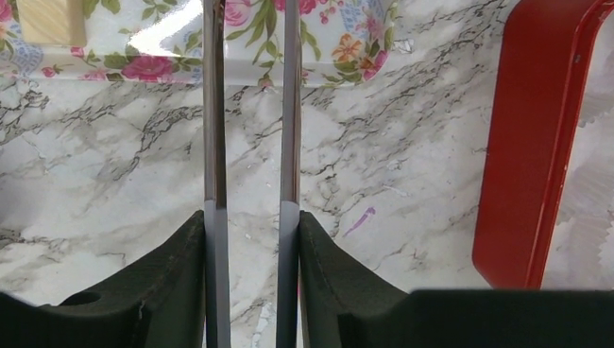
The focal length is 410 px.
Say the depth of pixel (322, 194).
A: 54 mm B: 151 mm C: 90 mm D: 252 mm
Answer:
D: 252 mm
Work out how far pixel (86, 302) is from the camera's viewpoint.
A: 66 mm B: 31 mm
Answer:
A: 66 mm
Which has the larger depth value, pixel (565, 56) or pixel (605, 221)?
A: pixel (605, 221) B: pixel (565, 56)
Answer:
A: pixel (605, 221)
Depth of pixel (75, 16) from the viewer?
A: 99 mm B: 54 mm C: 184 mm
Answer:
C: 184 mm
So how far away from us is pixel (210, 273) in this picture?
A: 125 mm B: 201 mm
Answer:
A: 125 mm
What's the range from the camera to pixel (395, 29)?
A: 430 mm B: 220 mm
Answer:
B: 220 mm
